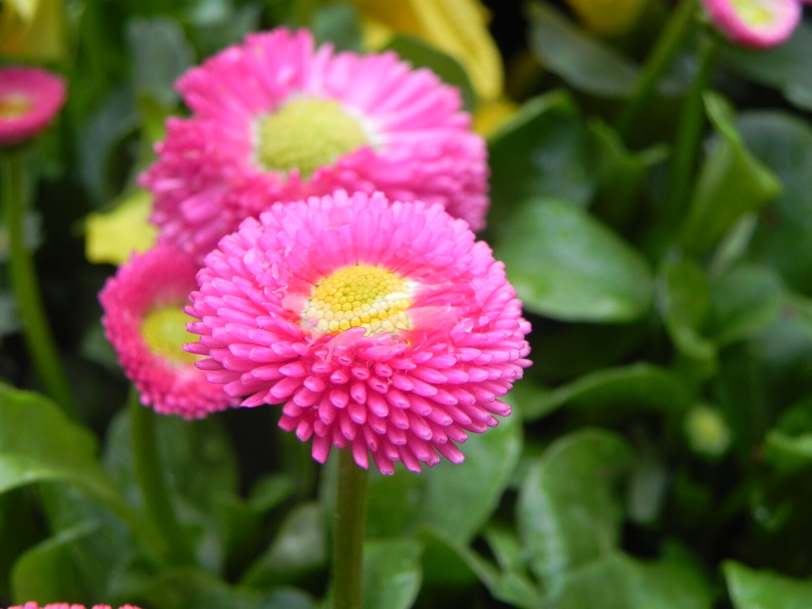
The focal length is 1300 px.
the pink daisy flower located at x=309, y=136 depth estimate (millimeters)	161
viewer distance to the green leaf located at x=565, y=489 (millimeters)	185
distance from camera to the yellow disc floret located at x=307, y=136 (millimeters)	162
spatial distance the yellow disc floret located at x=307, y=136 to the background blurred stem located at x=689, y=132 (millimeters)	73
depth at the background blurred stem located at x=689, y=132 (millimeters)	206
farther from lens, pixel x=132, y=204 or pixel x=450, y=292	pixel x=132, y=204
